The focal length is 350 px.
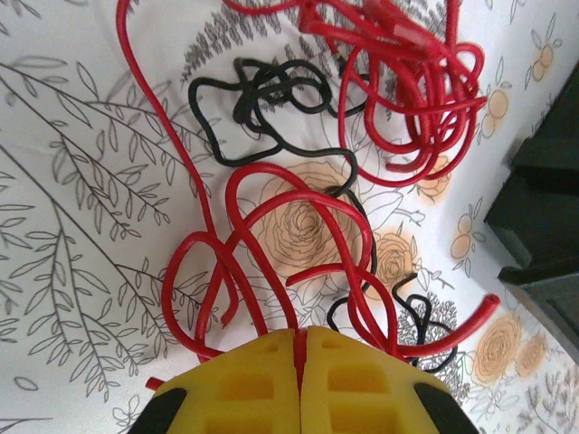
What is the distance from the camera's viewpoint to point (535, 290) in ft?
0.429

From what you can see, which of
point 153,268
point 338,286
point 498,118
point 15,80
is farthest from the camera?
point 498,118

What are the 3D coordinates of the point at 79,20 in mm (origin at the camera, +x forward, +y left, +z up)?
(74, 45, 42)

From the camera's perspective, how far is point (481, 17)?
0.130m

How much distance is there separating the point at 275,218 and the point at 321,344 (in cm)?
4.1

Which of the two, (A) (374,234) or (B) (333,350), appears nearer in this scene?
(B) (333,350)

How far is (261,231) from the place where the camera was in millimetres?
105

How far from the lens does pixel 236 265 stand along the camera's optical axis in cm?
8.9

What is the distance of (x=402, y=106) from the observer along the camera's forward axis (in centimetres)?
10.5

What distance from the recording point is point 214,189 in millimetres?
96

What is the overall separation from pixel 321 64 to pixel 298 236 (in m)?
0.052

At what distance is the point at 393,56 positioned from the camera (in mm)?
81

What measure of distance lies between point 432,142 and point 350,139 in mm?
25

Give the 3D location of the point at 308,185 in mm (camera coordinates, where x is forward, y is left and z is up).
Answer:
(109, -5, 10)

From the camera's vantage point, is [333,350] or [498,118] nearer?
[333,350]

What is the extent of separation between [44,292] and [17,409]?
1.17 inches

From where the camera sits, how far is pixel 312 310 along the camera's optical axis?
12.1 cm

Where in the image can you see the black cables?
(246, 101)
